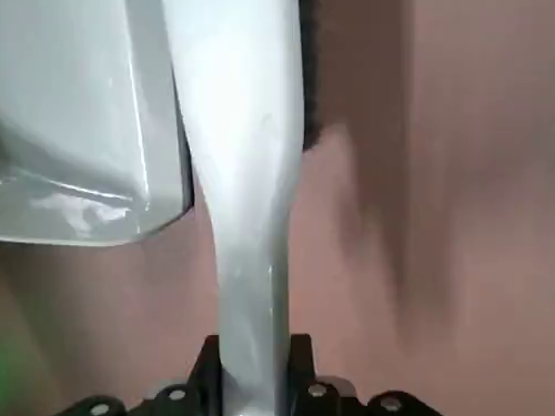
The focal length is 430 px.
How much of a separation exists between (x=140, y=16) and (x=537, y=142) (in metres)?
0.168

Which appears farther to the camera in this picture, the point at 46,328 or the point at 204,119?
the point at 46,328

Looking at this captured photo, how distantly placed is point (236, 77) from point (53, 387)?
312 mm

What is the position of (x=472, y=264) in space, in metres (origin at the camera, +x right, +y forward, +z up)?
(0.089, 0.195, -0.026)

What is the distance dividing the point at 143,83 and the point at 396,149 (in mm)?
114

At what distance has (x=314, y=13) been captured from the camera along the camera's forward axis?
162mm

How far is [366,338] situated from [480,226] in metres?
0.086

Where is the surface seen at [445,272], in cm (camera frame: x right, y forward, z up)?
(7.9, 20.0, -3.0)

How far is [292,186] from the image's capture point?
0.125 m

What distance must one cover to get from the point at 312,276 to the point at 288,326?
0.089 meters

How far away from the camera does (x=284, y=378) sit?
13.0cm

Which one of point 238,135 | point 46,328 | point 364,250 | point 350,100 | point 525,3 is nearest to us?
point 238,135

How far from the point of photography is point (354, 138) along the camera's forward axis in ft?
0.593

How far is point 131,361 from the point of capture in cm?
28.6

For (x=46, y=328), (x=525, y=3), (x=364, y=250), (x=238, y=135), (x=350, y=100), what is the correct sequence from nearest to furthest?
(x=238, y=135), (x=525, y=3), (x=350, y=100), (x=364, y=250), (x=46, y=328)

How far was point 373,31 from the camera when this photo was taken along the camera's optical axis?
16.0 cm

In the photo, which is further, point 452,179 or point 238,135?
point 452,179

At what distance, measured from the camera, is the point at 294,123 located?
0.393 feet

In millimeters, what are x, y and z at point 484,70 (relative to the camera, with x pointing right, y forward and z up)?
(77, 157, 51)

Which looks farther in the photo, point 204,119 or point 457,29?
point 457,29

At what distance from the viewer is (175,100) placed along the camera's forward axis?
0.193 metres

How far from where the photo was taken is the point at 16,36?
19.4 cm
